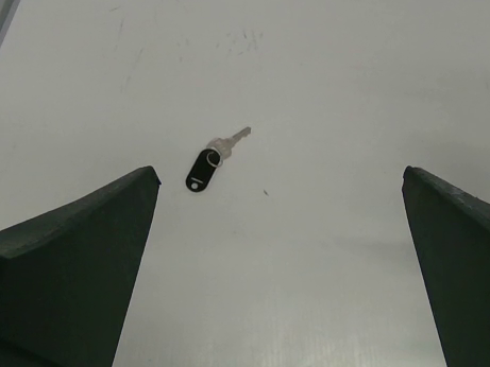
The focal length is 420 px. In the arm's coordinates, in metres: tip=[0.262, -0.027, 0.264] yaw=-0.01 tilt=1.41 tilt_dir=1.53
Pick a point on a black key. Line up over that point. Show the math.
Black key: at (204, 169)
Where the gripper would land: (230, 289)
Error right in the picture ~ -0.033 m
Error up in the picture ~ 0.112 m
Picture right, in the arm's axes = (cos(yaw), sin(yaw)) = (cos(-0.01), sin(-0.01)) = (1.000, -0.010)
Picture up, in the arm's axes = (-sin(yaw), cos(yaw)) = (0.010, 1.000)
Move = error right * picture right + error up * picture up = -0.033 * (1.000, -0.010) + 0.112 * (0.010, 1.000) = (-0.032, 0.112) m
Goal = tip + move = (0.262, -0.027) + (-0.032, 0.112) = (0.230, 0.085) m
Length of the move = sqrt((-0.032)**2 + 0.112**2) = 0.116 m
Lined up before the move (within 0.02 m)? 0.116 >= 0.02, so no
